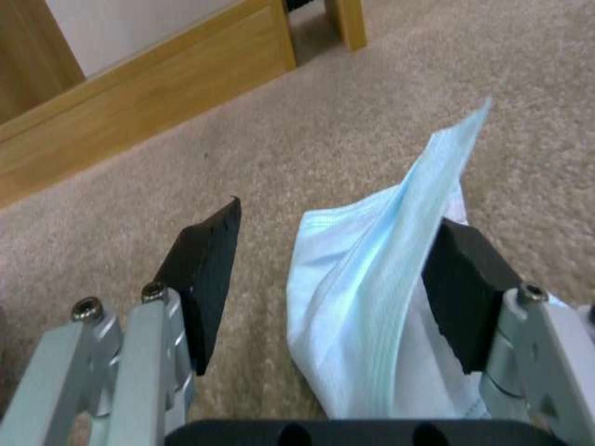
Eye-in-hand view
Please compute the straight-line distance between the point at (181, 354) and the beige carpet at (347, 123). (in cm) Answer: 22.6 centimetres.
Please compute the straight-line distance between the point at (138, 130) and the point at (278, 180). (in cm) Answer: 36.6 centimetres.
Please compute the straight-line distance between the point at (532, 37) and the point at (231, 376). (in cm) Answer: 31.7 centimetres.
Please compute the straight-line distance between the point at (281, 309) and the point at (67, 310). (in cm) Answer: 18.4 centimetres.
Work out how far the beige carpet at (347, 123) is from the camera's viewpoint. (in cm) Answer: 27.3 centimetres.
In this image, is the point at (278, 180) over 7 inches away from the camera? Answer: Yes.
